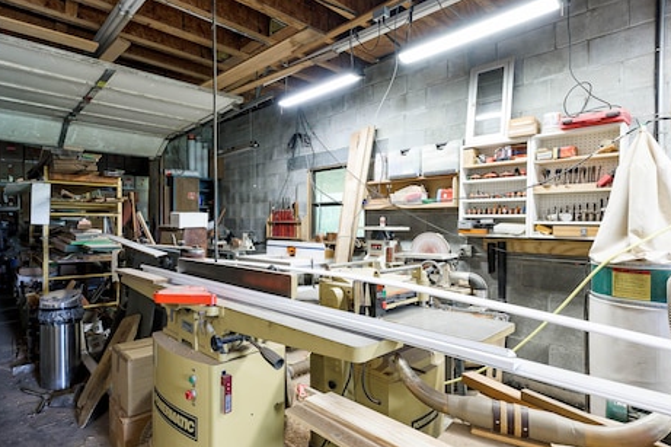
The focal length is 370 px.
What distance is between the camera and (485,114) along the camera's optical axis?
3.63 metres

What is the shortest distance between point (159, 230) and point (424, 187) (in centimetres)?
397

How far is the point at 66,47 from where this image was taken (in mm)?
3198

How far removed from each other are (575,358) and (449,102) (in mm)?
2476

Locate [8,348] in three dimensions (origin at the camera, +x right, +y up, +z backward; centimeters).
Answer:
(-332, -127, -335)

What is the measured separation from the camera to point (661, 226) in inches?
92.0

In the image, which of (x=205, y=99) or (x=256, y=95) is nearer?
(x=205, y=99)

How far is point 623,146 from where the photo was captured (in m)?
2.85

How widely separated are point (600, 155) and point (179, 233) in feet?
14.1

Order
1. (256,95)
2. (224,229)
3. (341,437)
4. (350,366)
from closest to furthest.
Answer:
1. (341,437)
2. (350,366)
3. (256,95)
4. (224,229)

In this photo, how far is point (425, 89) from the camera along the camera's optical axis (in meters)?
4.03

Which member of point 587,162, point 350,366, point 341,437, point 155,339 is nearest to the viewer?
point 341,437

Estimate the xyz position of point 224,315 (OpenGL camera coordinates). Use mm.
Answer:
(-435, -355, -1396)

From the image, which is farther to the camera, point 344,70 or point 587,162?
point 344,70

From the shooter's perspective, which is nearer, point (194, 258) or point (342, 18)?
point (194, 258)

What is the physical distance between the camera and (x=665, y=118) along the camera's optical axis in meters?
2.76

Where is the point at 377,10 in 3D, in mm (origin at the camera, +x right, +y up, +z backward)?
(305, 1665, -2994)

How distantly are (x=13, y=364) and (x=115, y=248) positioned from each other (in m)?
1.33

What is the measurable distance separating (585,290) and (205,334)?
9.71ft

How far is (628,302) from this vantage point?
234cm

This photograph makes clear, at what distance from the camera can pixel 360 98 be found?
4575 mm

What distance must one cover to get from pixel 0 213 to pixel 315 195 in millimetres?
5301

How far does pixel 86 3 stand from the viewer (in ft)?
8.54
